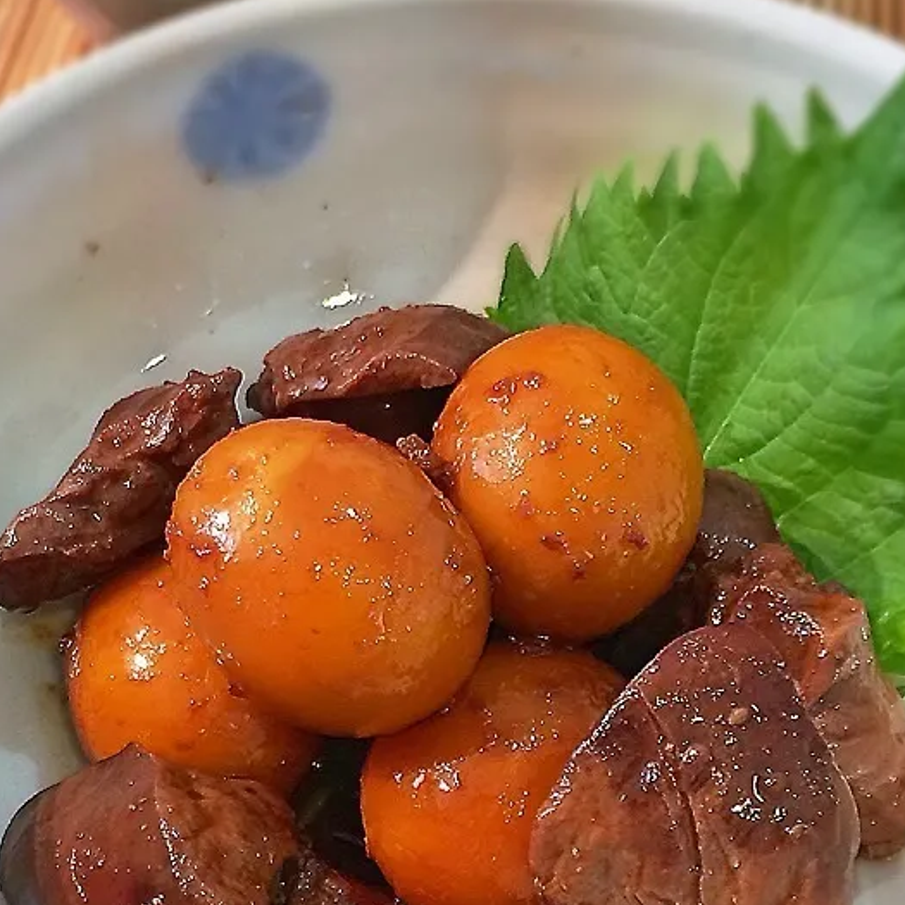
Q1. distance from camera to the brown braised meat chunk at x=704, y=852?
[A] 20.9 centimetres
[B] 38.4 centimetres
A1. A

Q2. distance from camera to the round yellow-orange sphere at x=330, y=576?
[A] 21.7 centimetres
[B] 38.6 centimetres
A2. A

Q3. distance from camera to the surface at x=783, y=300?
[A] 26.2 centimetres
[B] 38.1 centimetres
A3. A

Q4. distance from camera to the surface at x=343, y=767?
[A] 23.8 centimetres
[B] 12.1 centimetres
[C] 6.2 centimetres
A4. A

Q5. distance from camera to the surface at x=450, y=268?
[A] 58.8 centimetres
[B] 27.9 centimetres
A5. B

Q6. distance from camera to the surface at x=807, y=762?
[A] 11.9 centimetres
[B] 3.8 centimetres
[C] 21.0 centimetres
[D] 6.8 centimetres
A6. C

